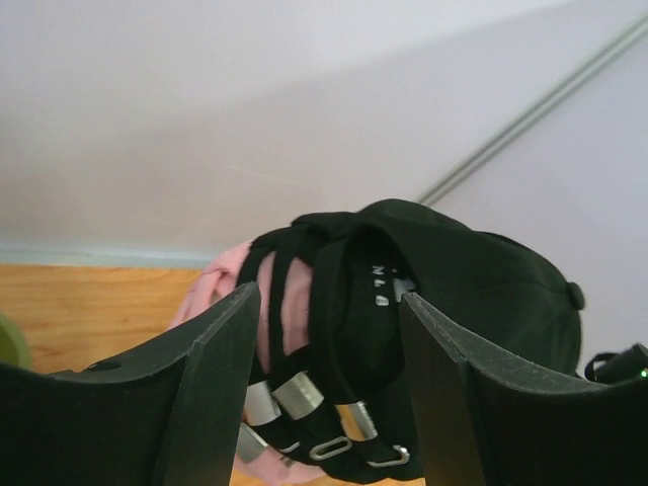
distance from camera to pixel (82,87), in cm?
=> 41.5
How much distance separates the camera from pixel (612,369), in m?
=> 0.437
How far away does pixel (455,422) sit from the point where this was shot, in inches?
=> 3.2
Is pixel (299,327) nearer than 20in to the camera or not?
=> yes
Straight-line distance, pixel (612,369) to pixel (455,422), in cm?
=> 47.0
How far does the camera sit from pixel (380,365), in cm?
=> 18.9
